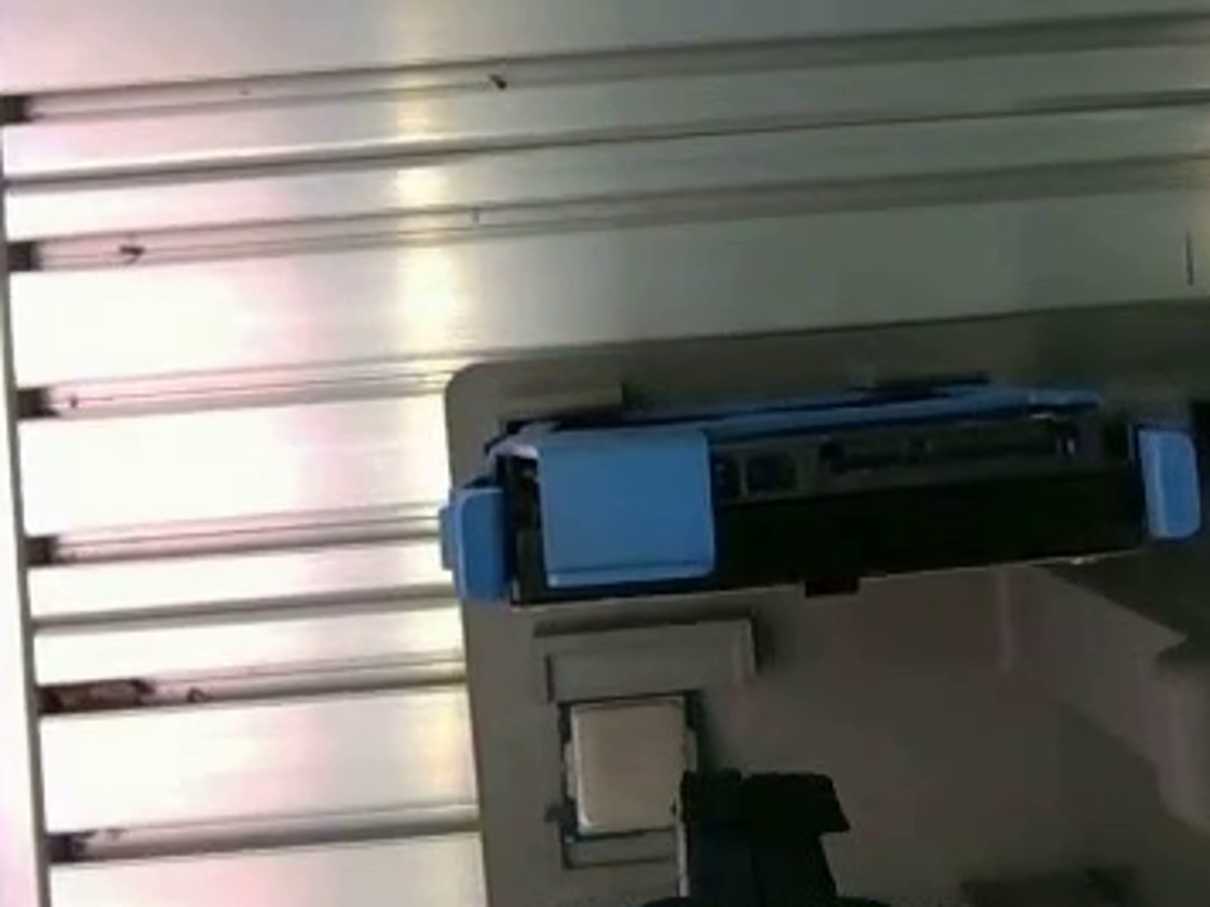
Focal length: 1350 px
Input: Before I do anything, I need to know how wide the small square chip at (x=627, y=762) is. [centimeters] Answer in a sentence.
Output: The real width of the small square chip at (x=627, y=762) is roughly 3.2 centimeters.
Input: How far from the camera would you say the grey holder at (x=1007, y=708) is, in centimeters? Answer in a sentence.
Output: The distance from the camera to the grey holder at (x=1007, y=708) is 35.8 centimeters.
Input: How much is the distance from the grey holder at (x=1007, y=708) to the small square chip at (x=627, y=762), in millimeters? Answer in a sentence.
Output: The distance of the grey holder at (x=1007, y=708) from the small square chip at (x=627, y=762) is about 102 millimeters.
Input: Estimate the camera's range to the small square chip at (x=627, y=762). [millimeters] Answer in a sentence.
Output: Measured from the camera, the small square chip at (x=627, y=762) is 346 millimeters away.
